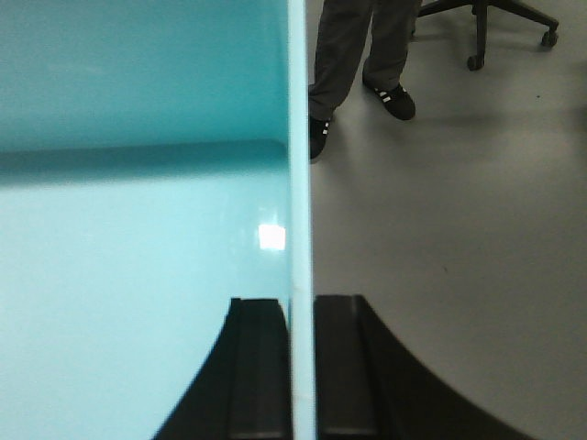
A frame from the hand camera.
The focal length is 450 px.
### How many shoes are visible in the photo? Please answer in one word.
Two

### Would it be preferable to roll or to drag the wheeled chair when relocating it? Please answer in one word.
Roll

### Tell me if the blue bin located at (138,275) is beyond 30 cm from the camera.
No

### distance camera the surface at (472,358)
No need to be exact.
Approximately 113 cm

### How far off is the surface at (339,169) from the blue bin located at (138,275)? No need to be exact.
Approximately 130 cm

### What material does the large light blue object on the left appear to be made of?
Smooth plastic

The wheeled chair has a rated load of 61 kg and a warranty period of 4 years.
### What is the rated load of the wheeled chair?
61 kg

